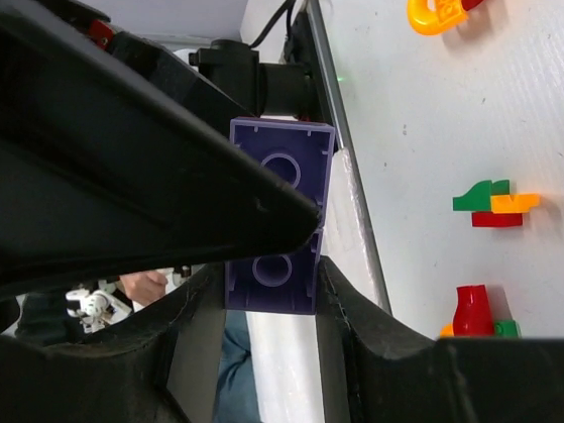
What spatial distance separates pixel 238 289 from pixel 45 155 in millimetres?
76

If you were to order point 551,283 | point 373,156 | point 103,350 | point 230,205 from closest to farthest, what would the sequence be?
point 103,350 → point 230,205 → point 551,283 → point 373,156

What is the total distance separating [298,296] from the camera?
0.450 ft

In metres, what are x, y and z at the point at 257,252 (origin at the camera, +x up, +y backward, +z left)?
(-0.010, -0.092, 0.006)

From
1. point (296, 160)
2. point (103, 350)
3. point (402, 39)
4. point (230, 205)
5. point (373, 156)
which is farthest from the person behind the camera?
point (373, 156)

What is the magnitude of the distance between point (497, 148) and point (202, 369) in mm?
230

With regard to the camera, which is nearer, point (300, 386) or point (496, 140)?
point (496, 140)

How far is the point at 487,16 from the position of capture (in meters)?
0.248

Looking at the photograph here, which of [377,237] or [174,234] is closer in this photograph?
[174,234]

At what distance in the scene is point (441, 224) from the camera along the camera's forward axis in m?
0.301

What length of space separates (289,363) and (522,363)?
67.7 centimetres

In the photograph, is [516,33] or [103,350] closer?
[103,350]

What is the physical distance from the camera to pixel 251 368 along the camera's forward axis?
3.237ft

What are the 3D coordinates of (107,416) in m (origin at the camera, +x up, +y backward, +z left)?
(-0.028, -0.055, 0.024)

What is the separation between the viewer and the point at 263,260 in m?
0.138

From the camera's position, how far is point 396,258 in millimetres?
359

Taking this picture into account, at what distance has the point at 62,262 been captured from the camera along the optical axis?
0.296 feet

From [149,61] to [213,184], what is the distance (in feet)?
0.353

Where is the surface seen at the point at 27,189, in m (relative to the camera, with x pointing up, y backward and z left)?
(0.005, -0.084, 0.054)

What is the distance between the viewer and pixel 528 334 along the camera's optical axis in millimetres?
235

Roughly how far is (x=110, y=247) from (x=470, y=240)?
0.824 ft

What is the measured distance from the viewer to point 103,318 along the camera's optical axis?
1.869 feet
